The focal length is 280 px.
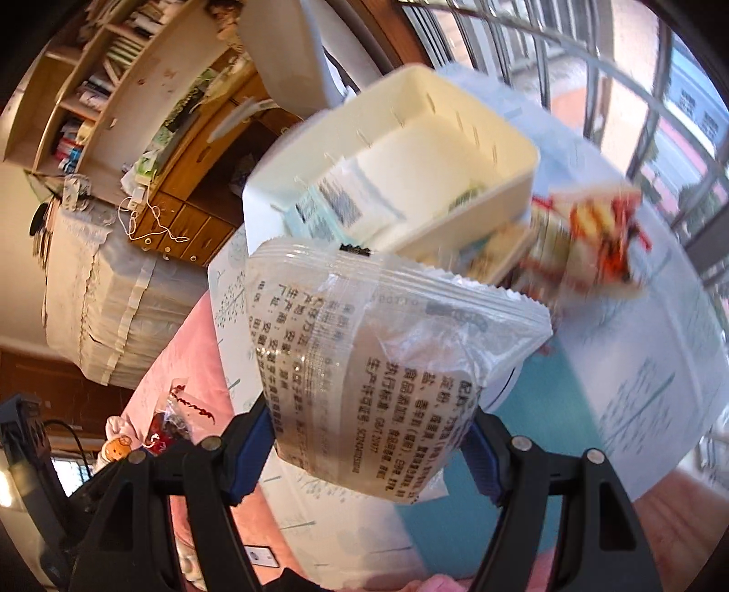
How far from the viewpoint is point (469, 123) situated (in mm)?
274

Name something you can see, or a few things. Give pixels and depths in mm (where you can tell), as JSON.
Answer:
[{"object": "white bin", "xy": [410, 150], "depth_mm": 333}, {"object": "clear printed bag", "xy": [378, 364]}]

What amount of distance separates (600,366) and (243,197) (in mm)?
473

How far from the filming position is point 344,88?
1.646 ft

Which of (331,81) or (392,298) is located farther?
(331,81)

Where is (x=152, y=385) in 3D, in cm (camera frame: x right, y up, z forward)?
(-91.8, -30.3, 92.0)

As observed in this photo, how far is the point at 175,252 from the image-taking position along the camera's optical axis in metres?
1.175

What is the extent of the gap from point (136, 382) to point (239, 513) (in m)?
2.012

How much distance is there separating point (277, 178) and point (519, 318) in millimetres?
395

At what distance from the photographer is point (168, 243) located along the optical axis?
1109 mm

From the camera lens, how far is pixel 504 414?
227 millimetres

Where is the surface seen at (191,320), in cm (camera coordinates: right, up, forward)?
(-55.4, -1.7, 76.6)

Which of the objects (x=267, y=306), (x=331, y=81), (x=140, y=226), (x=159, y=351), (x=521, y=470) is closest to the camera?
(x=521, y=470)

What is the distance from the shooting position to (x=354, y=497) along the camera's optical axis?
0.282 meters

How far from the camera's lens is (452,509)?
22.8 centimetres

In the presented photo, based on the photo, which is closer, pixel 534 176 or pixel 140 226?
pixel 534 176

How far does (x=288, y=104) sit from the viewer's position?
27.99 inches

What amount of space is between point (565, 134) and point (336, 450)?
0.403m
